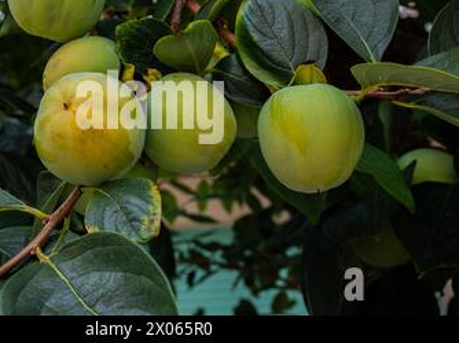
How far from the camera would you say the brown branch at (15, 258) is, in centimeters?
66.1 centimeters.
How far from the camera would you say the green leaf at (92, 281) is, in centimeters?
62.7 centimeters.
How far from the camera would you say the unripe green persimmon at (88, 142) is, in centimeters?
66.8 centimeters.
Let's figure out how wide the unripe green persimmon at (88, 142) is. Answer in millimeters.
64 millimeters.
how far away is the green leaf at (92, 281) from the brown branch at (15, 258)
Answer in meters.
0.057 meters.
